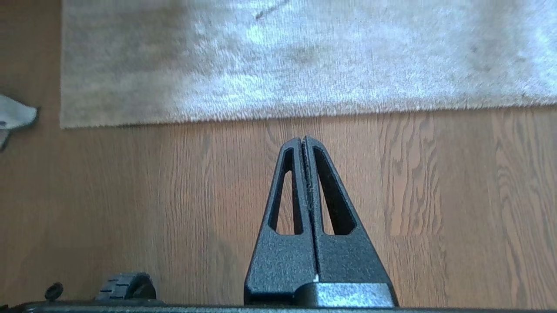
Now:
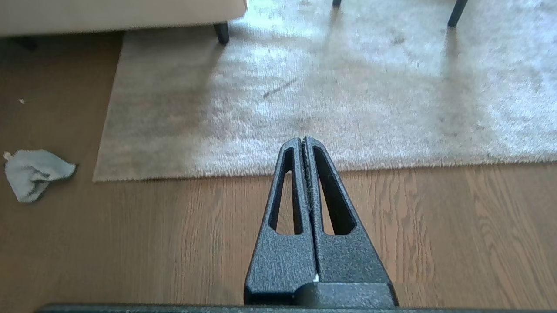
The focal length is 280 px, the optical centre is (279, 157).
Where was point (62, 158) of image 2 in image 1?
[18, 100]
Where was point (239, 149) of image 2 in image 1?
[228, 88]
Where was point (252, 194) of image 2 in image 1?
[246, 141]
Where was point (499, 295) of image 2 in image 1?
[504, 247]
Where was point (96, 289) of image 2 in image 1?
[86, 242]
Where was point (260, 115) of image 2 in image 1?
[252, 43]
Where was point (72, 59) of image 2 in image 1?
out of view
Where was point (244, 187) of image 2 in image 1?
[236, 133]
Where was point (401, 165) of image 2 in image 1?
[418, 107]
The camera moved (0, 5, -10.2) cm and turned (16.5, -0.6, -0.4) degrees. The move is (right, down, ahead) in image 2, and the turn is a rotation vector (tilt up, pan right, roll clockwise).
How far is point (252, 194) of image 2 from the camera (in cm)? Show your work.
In image 1: (246, 141)
Lens distortion: small
Corrected for the turn = (246, 141) rotated by (-16.5, 0.6, 0.4) degrees = (248, 223)
Parallax in y = 223 - 194 = 29 px
Pixels from centre = 223 - 157 = 66 px
Depth = (focal length × move down - pixels from centre × move ahead) / parallax = (280 × 5 - 66 × (-10.2)) / 29 = (1400 - (-673.2)) / 29 = 2073.2 / 29 = 71.5 cm
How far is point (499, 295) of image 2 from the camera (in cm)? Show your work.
In image 1: (504, 247)
Lens distortion: small
Corrected for the turn = (504, 247) rotated by (-16.5, 0.6, 0.4) degrees = (543, 352)
Parallax in y = 352 - 295 = 57 px
Pixels from centre = 352 - 157 = 195 px
Depth = (focal length × move down - pixels from centre × move ahead) / parallax = (280 × 5 - 195 × (-10.2)) / 57 = (1400 - (-1989)) / 57 = 3389 / 57 = 59.5 cm
